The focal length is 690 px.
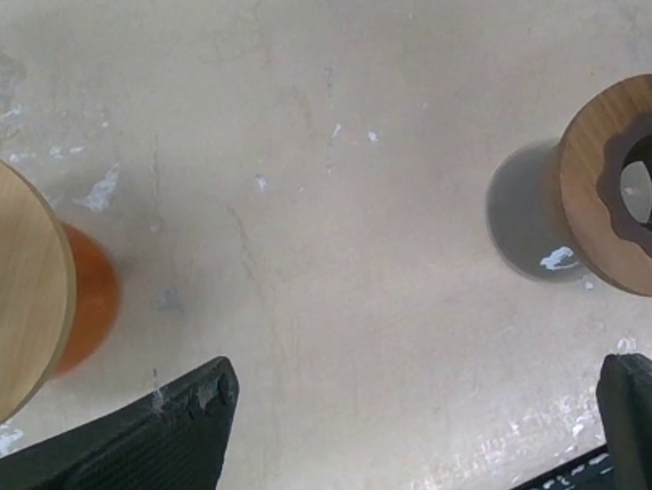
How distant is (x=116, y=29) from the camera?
0.426 meters

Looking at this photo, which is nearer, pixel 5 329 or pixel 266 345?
pixel 5 329

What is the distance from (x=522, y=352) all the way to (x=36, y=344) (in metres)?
0.266

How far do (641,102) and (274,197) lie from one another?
8.53 inches

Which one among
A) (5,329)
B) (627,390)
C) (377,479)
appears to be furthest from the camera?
(377,479)

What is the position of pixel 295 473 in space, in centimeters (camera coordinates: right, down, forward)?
(-1.6, 13.0, 40.4)

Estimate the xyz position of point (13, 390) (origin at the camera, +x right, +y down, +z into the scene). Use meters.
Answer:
(-0.107, 0.051, 0.268)

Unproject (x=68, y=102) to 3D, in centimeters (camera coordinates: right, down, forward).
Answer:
(-14.0, -7.9, 42.1)

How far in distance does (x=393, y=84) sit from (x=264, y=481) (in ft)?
0.804

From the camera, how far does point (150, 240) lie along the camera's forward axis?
41.5 centimetres

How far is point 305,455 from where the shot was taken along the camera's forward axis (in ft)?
1.331

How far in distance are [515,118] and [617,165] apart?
15.5 cm

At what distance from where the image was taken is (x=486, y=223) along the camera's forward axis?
1.381ft

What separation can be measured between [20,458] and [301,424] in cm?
31.5

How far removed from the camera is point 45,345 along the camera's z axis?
269 mm

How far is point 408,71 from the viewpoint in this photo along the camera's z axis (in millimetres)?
429

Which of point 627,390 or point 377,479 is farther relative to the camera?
point 377,479

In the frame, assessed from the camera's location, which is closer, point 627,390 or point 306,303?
point 627,390

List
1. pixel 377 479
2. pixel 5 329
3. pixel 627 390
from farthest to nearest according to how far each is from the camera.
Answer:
1. pixel 377 479
2. pixel 5 329
3. pixel 627 390

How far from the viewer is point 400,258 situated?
16.43 inches

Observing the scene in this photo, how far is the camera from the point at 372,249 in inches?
16.45

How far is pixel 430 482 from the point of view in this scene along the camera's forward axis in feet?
1.331

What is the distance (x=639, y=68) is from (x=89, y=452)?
0.437 metres
